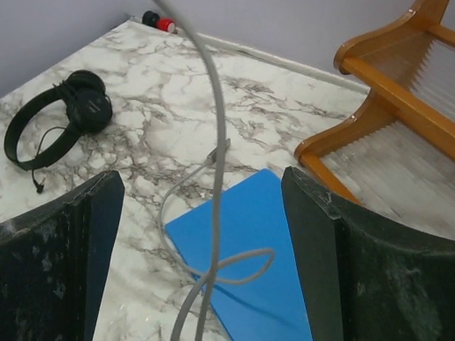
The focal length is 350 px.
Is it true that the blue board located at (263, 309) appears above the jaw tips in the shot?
no

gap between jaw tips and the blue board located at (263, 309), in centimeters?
25.3

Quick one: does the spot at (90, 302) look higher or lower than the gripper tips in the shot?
lower

